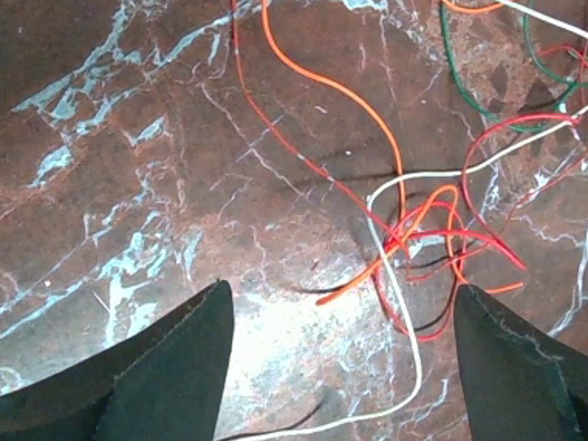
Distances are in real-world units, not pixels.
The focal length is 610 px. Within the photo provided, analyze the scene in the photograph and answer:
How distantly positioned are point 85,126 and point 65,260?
0.05 m

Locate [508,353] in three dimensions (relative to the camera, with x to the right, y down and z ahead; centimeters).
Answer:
(3.5, 2.2, 9.6)

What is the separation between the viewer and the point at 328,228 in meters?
0.27

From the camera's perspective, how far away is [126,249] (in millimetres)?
233

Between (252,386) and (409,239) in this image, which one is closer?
(252,386)

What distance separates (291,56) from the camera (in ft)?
0.83

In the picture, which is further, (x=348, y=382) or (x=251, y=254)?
(x=348, y=382)

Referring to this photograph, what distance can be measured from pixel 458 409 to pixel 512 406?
25.1 centimetres

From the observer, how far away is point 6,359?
0.22 metres

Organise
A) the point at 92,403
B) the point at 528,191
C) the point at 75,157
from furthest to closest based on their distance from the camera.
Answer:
the point at 528,191 > the point at 75,157 > the point at 92,403

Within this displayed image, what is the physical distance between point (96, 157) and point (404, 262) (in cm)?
15.1

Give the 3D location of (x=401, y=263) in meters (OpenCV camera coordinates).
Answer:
(0.053, 0.021, 0.295)

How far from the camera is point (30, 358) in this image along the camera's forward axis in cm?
22.3

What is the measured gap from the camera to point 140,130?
0.23m

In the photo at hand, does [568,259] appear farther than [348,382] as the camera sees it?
Yes

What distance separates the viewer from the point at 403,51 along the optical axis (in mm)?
279

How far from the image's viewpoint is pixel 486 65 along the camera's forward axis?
0.997 feet

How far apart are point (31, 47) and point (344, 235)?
14.5 cm

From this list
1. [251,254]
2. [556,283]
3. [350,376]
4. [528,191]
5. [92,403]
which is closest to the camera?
[92,403]

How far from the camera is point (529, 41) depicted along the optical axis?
0.32 m

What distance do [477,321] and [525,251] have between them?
0.24 metres

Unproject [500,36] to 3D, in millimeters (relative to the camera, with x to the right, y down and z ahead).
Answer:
(107, -96, 305)

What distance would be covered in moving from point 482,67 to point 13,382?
25.1 centimetres
